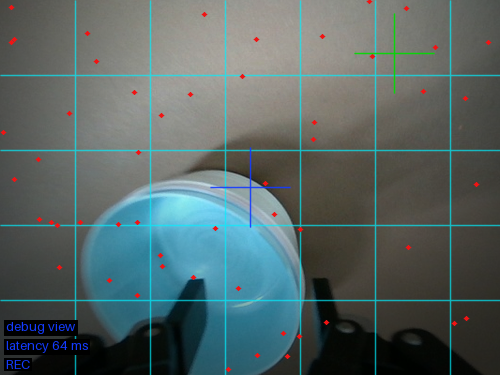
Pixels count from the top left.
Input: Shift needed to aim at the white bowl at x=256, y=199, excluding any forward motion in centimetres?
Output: left by 0.3 and up by 3.6
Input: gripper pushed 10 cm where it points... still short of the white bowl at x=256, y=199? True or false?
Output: False
